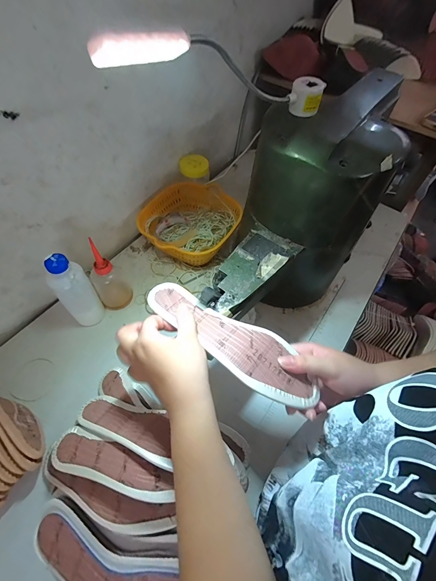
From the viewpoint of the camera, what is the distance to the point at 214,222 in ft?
2.06

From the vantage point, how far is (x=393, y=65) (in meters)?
0.69

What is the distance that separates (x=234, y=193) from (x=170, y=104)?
0.35m

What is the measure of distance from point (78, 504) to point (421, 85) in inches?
45.81

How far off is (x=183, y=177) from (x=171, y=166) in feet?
0.14

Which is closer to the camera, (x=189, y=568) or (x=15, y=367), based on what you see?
(x=189, y=568)

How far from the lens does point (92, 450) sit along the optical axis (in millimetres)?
366

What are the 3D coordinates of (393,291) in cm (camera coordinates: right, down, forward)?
(88.9, 0.7, 139.1)

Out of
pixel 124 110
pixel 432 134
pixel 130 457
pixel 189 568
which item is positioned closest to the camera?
pixel 189 568

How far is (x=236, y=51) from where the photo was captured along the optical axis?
0.64m

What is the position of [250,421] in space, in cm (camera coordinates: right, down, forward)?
(5.6, 22.3, 46.5)

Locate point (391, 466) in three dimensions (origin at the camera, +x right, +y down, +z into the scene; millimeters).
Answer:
(148, 151, 235)

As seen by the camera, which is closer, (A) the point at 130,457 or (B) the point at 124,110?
(A) the point at 130,457

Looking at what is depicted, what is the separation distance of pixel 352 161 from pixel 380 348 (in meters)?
0.89

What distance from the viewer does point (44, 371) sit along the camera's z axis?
48.7 cm

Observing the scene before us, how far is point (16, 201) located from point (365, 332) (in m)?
1.13

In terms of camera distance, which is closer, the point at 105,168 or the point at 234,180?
the point at 105,168

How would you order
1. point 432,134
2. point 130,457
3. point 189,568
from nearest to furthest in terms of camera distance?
point 189,568
point 130,457
point 432,134

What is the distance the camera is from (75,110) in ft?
1.37

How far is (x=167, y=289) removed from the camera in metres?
0.37

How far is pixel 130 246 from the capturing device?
0.66m

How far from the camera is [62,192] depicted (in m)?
0.47

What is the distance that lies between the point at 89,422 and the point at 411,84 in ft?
3.54
